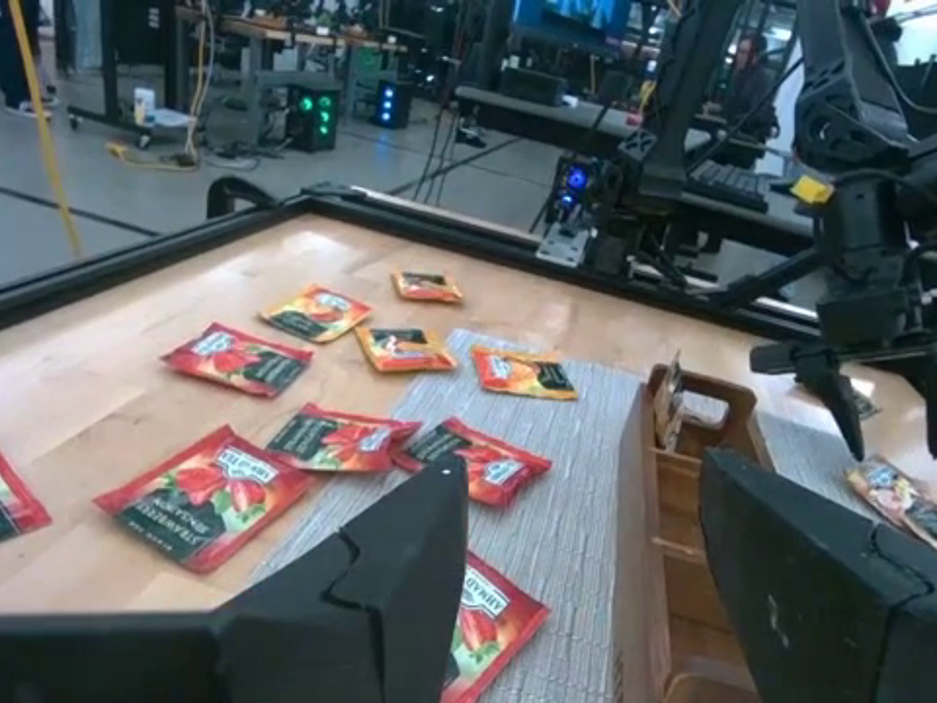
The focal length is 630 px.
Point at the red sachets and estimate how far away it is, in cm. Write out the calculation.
Pixel: (213, 491)
Edge pixels: (146, 542), (261, 448)
Apparent span = sqrt((261 - 146)^2 + (542 - 448)^2) = 149 px
Actual span ≈ 7.1 cm
Distance = focal length * actual span / apparent span = 630 * 7.1 / 149 = 30.0 cm
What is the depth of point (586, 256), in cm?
73.3
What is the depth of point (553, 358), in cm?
52.9
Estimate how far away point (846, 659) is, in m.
0.066
